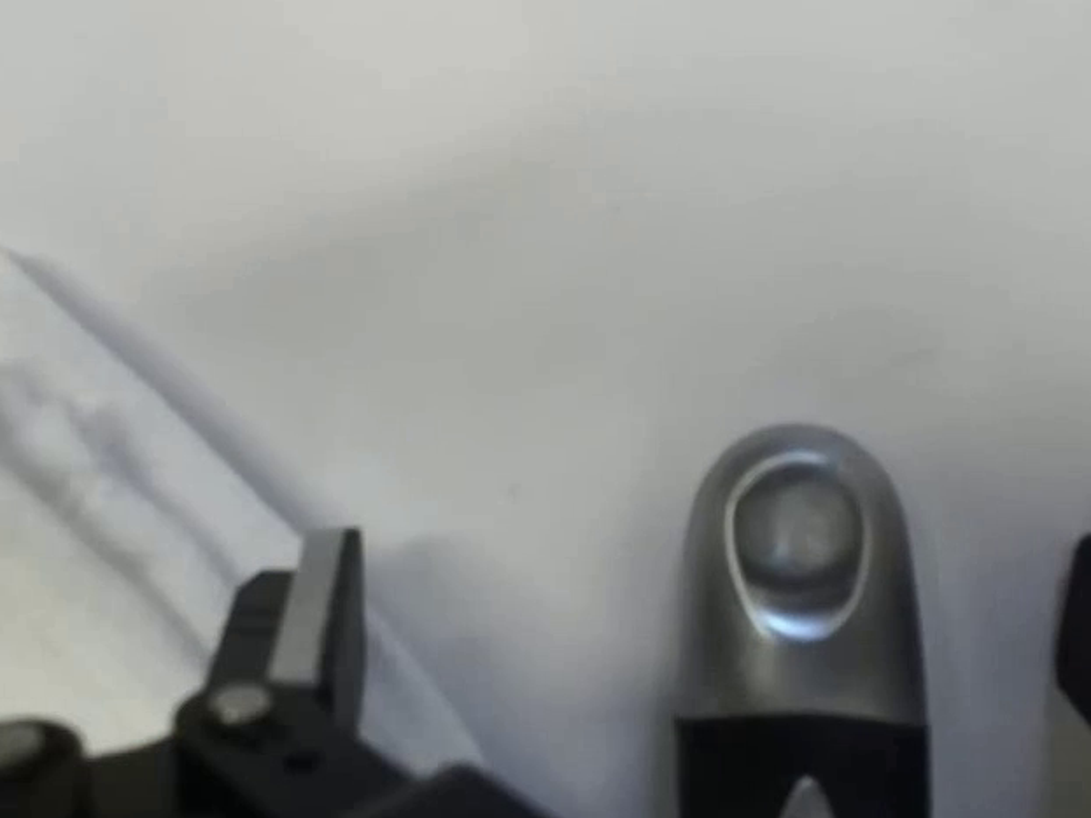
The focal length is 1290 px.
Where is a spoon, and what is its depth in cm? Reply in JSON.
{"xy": [804, 641], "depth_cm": 15.3}
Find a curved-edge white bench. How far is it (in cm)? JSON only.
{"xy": [746, 153], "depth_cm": 16.8}
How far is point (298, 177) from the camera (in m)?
0.18
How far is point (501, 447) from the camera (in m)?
0.18
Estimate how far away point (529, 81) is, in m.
0.17
